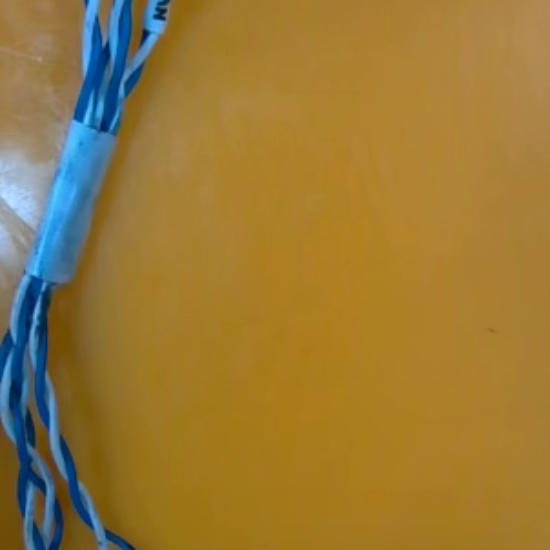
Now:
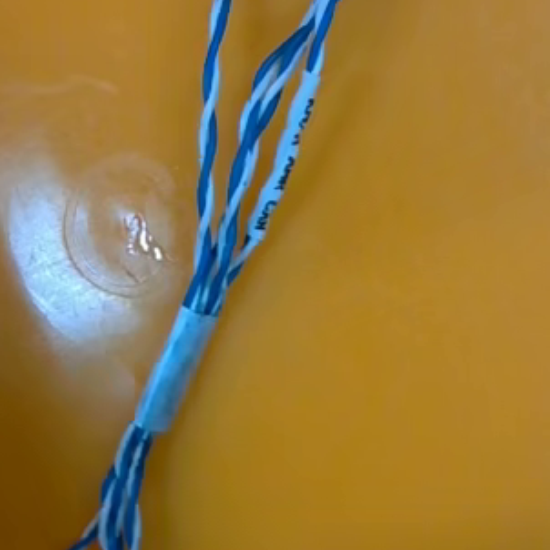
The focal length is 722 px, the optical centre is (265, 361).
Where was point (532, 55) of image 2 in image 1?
out of view
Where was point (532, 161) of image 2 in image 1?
out of view
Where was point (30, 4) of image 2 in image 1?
out of view
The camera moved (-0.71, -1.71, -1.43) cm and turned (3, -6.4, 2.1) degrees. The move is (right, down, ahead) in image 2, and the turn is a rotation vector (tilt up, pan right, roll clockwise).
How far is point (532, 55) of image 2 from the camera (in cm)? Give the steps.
In image 1: out of view, so can't triangulate
Depth ≈ 9.6 cm
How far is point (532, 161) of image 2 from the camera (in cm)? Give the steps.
In image 1: out of view, so can't triangulate
Depth ≈ 9.8 cm
